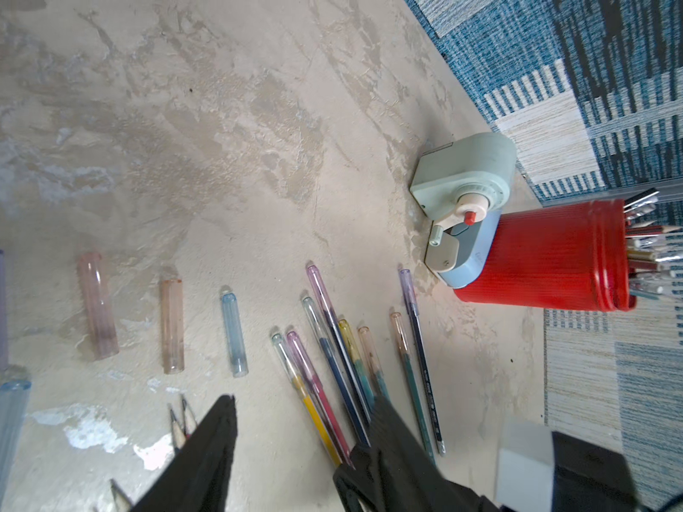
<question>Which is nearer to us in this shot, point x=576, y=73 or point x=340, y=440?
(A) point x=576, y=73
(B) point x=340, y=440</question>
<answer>(B) point x=340, y=440</answer>
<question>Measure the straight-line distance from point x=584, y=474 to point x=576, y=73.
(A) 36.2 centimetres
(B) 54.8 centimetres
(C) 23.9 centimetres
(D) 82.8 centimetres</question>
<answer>(B) 54.8 centimetres</answer>
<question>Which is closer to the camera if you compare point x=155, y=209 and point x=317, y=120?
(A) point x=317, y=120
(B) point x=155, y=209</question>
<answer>(B) point x=155, y=209</answer>
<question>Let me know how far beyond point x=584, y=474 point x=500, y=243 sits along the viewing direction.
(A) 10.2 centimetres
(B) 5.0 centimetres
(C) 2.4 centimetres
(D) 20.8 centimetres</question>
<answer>(D) 20.8 centimetres</answer>
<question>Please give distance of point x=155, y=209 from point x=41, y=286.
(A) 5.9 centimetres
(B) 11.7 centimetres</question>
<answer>(A) 5.9 centimetres</answer>
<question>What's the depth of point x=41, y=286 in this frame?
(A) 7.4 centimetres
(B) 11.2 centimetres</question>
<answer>(B) 11.2 centimetres</answer>
